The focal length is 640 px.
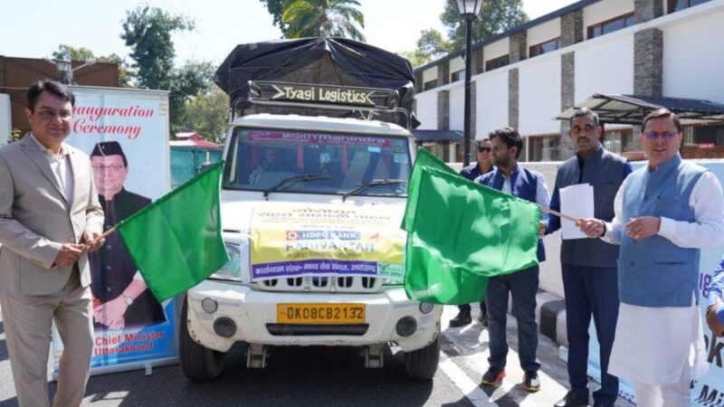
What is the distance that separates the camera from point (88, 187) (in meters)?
3.70

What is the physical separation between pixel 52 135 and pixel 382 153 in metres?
3.02

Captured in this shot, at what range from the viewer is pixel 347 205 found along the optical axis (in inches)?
206

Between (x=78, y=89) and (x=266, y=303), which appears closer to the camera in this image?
(x=266, y=303)

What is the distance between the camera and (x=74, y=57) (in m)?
58.2

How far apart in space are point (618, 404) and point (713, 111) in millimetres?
13216

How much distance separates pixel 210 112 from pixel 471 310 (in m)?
75.0

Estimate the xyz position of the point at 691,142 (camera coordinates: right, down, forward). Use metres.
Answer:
(9.35, -1.73, 18.06)

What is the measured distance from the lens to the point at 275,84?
7.15 metres

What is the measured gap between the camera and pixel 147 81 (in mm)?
42594

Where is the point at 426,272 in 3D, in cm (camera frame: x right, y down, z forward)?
(42, 45, 416)

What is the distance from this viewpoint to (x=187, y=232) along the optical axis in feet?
13.7

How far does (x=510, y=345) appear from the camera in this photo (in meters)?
6.26

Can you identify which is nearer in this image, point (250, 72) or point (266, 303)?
point (266, 303)

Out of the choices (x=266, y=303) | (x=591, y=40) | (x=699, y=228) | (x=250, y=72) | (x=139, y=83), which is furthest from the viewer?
(x=139, y=83)

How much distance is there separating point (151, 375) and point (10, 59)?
32.1 metres

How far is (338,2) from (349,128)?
83.4ft

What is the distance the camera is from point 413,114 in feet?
29.8

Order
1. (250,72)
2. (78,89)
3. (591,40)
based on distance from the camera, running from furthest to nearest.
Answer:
(591,40)
(250,72)
(78,89)

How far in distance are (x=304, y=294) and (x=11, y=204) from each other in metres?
1.90

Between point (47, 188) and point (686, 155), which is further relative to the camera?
point (686, 155)

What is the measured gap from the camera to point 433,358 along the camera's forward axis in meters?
4.91

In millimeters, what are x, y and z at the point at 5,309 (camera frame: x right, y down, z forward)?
(-1938, 579, 3467)
